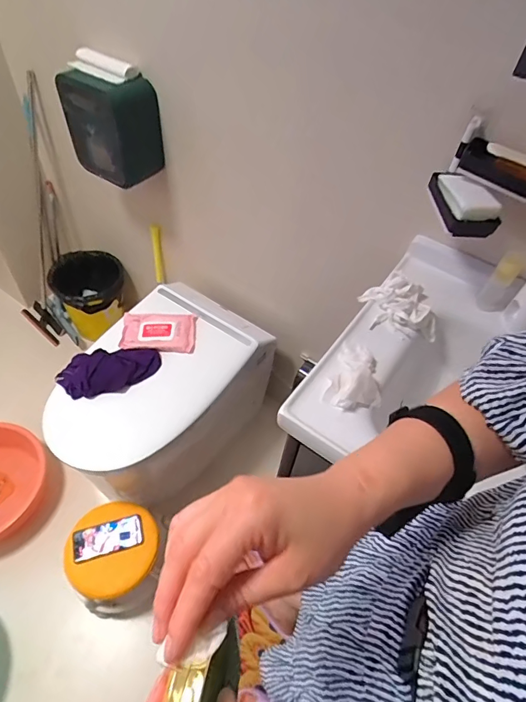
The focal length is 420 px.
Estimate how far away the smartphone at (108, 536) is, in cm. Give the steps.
Edges: (72, 549), (143, 528)
Physical size across the view ~ 19.1 cm
Size in the image = sqrt((143 - 72)**2 + (549 - 528)**2) = 74 px
Distance from the camera = focal length * physical size / size in the image = 420 * 19.1 / 74 = 108.4 cm
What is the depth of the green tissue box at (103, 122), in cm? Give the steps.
Edges: (126, 80), (125, 189)
Physical size across the view ~ 28.9 cm
Size in the image = sqrt((126 - 125)**2 + (189 - 80)**2) = 109 px
Distance from the camera = focal length * physical size / size in the image = 420 * 28.9 / 109 = 111.4 cm
